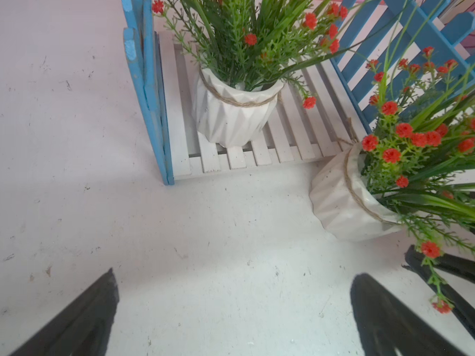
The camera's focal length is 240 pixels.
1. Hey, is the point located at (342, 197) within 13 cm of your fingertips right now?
No.
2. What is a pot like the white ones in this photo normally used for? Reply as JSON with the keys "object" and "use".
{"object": "white pot", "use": "holding plants or flowers"}
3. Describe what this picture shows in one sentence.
Two white pots of green plants with small red flowers are seen from above, one on white slats beside blue-painted slatted pieces and the other next to the slats, with dark gripper fingers at the bottom of the view.
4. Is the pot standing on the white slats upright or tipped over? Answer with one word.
Upright
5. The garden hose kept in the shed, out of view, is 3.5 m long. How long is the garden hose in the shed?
The garden hose in the shed is 3.5 m long.
